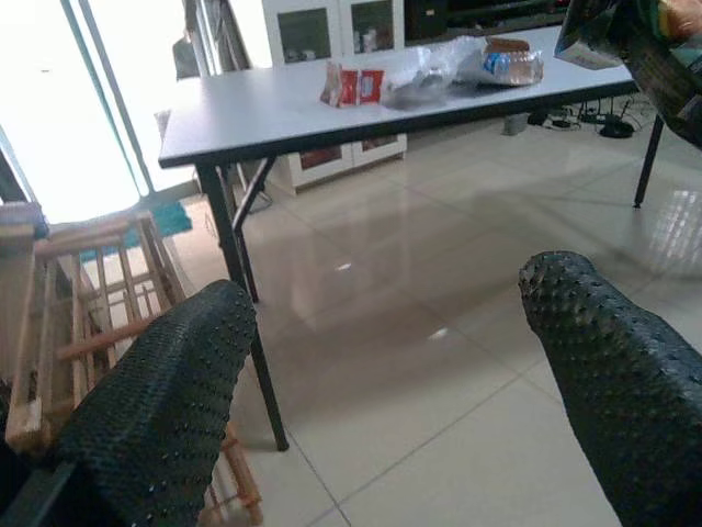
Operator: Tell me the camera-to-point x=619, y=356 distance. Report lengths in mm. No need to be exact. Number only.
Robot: 67
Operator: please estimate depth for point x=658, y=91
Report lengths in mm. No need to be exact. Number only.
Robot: 172
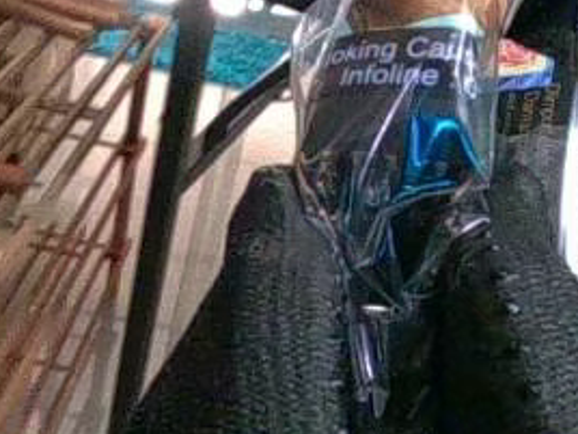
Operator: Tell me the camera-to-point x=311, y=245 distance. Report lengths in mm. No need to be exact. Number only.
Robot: 76
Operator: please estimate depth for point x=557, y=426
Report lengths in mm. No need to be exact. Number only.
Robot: 60
